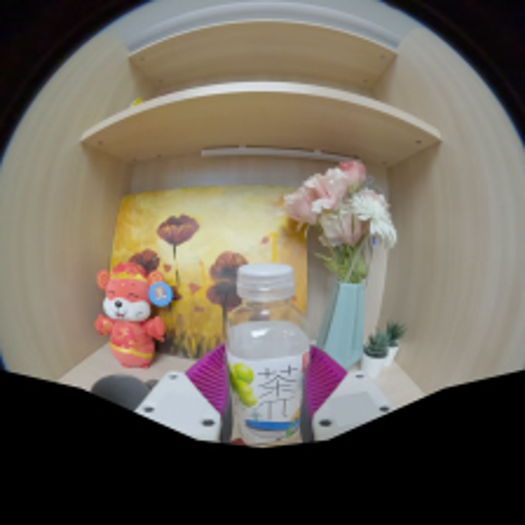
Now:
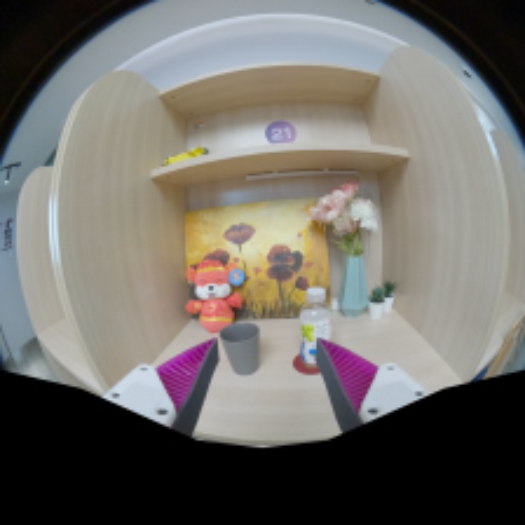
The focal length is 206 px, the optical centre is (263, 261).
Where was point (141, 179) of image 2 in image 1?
[69, 143]
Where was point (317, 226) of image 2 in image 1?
[295, 227]
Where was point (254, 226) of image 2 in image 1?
[199, 220]
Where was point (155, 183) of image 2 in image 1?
[85, 151]
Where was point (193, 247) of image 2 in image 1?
[120, 243]
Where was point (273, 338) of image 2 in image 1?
hidden
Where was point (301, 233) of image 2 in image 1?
[268, 237]
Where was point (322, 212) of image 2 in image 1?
[305, 201]
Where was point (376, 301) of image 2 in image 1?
[373, 353]
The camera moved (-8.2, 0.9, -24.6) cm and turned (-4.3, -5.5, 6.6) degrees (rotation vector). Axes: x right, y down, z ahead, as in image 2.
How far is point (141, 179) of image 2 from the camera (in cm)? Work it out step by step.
Match in image 1: (69, 143)
Lens distortion: too large to triangulate
Estimated depth ~ 45.9 cm
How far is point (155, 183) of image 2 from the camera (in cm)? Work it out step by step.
Match in image 1: (85, 151)
Lens distortion: too large to triangulate
Estimated depth ~ 53.1 cm
